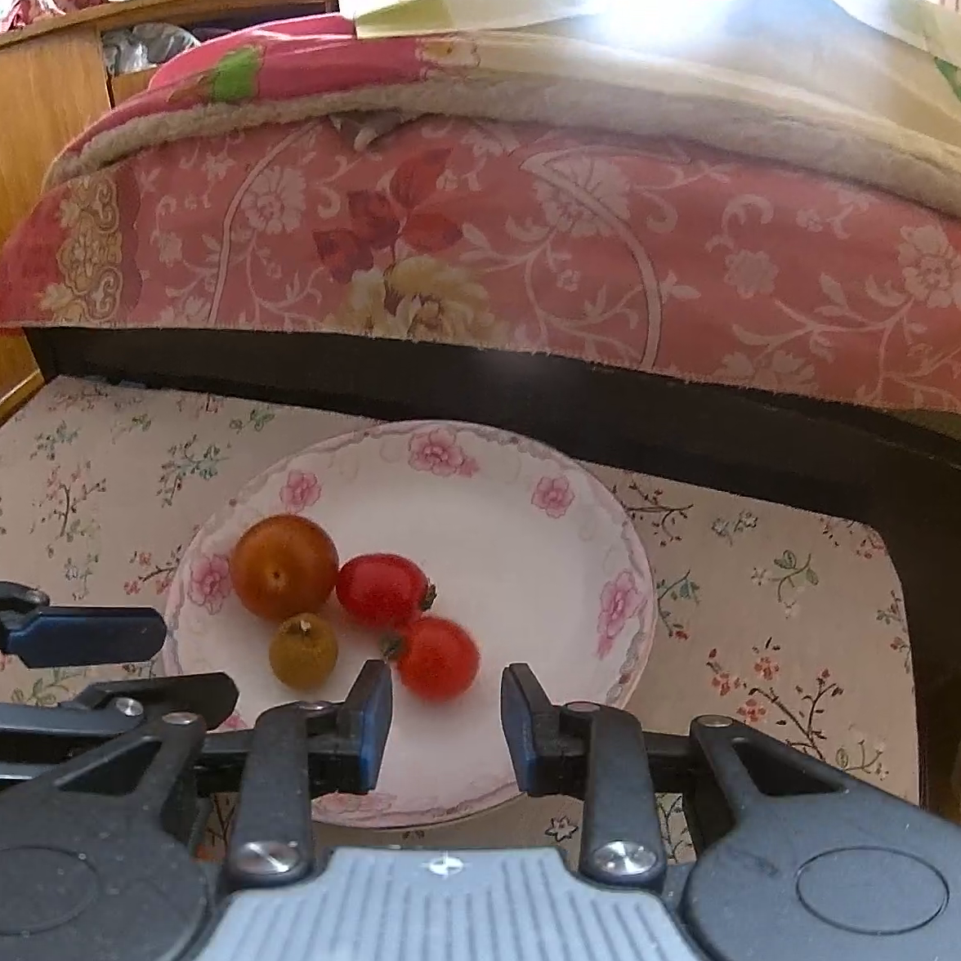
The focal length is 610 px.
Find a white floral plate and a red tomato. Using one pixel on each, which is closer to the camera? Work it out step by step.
White floral plate: at (531, 556), depth: about 24.8 cm
Red tomato: at (382, 589), depth: about 21.9 cm
Comparison: 21.9 < 24.8
Closer to the camera: red tomato
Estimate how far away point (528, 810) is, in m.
0.186
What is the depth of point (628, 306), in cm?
24.4
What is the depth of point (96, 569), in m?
0.275
